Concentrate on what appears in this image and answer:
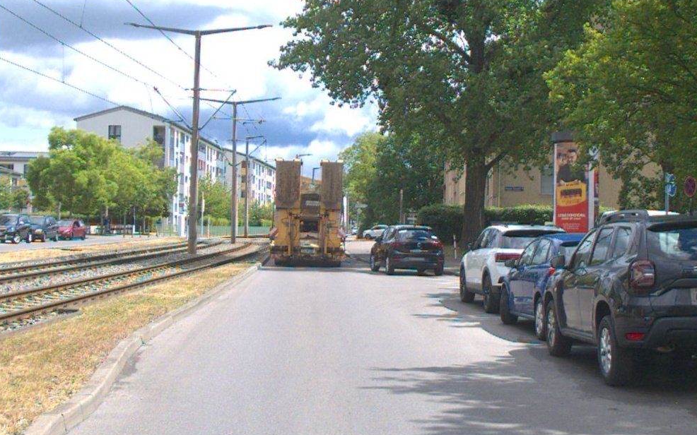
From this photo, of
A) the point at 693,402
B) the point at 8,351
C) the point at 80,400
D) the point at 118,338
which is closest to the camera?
the point at 80,400

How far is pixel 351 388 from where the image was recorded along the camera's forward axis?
10.8 meters

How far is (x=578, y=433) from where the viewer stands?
8666 millimetres

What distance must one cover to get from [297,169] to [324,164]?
93 centimetres

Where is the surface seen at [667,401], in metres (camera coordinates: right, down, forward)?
(2.90, 1.60, 10.36)

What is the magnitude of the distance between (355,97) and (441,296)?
66.9 feet

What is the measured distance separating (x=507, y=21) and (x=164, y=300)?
22.9 metres

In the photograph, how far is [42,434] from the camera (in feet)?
26.2

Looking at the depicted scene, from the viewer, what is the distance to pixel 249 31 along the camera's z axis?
5170 centimetres

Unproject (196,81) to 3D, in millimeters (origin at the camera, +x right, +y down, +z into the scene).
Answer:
(-6836, -5873, 51566)

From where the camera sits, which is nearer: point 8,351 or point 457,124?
point 8,351

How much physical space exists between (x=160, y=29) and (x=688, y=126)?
3278 centimetres

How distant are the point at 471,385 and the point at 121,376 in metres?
3.49

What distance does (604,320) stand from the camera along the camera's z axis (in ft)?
39.3

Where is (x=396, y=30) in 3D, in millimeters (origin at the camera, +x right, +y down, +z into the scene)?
(1867, -6891, 44066)

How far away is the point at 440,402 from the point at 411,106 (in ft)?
113

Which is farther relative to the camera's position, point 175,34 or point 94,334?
point 175,34

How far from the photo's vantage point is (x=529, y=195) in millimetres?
57673

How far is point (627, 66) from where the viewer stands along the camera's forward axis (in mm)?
26604

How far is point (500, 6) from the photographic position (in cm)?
4036

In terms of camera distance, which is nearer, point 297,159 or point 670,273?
point 670,273

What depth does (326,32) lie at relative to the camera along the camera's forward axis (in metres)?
42.5

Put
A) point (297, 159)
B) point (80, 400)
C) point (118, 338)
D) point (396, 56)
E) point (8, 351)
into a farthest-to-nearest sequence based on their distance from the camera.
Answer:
point (396, 56), point (297, 159), point (118, 338), point (8, 351), point (80, 400)
